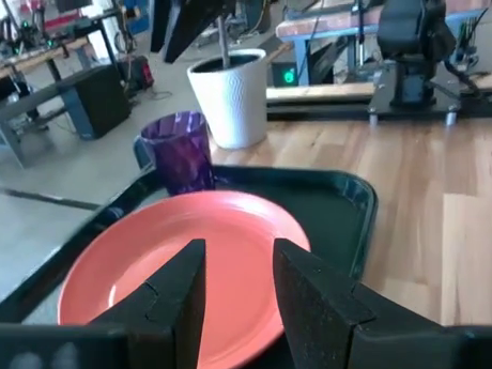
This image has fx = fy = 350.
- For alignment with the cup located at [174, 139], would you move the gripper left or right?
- Should be left.
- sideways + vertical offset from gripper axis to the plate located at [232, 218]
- It's 0.5 inches right and 4.5 inches down.
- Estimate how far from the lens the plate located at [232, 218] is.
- Close to 16.5 inches.
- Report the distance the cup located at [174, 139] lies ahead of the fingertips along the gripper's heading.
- About 13.4 inches along the axis.
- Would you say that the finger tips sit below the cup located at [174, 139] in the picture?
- Yes.
